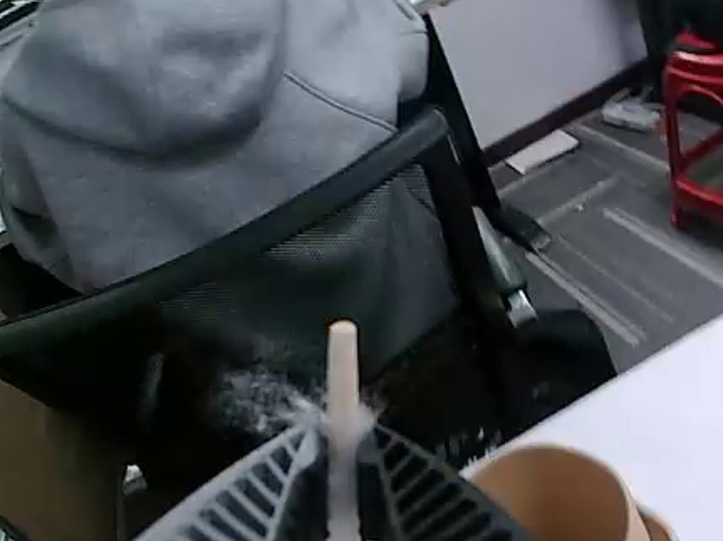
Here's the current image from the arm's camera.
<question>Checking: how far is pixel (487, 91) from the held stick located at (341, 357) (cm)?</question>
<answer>Straight line: 205.3 cm.</answer>
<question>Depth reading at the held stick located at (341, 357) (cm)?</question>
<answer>Approximately 12.9 cm.</answer>
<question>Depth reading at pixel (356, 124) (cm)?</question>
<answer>About 75.0 cm from the camera.</answer>
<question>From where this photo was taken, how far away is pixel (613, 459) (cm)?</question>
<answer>The depth is 46.6 cm.</answer>
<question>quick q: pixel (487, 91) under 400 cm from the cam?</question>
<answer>Yes.</answer>
